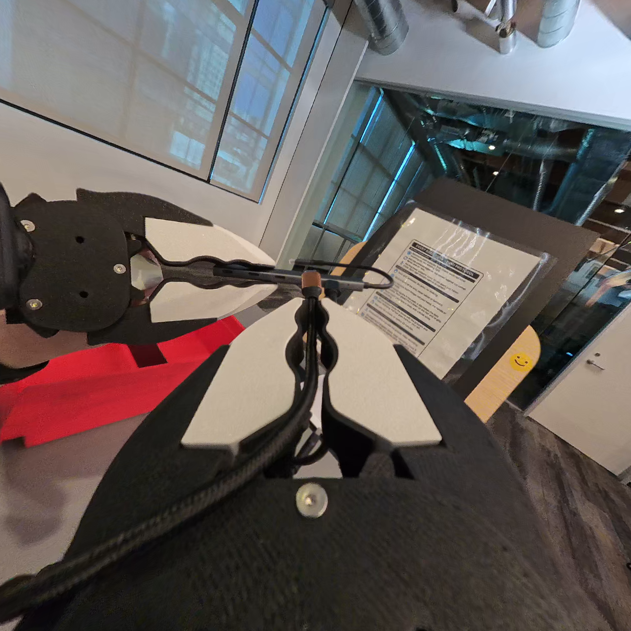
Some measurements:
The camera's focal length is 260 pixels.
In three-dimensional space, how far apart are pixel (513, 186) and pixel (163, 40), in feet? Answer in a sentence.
The straight-line distance between pixel (513, 186) and pixel (163, 40) is 17.3 feet.
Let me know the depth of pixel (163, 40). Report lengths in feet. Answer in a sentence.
Pixel (163, 40) has a depth from the camera of 6.8 feet.
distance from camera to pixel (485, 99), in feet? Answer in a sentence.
Judging by eye, pixel (485, 99) is 7.4 feet from the camera.
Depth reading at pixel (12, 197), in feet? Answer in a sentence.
Pixel (12, 197) appears at a camera distance of 6.3 feet.
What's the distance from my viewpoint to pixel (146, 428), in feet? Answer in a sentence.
The camera sees pixel (146, 428) at a depth of 0.2 feet.
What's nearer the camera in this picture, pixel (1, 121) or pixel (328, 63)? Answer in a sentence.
Comparing pixel (1, 121) and pixel (328, 63), the smaller distance from the camera belongs to pixel (1, 121).
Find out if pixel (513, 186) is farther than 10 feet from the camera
yes
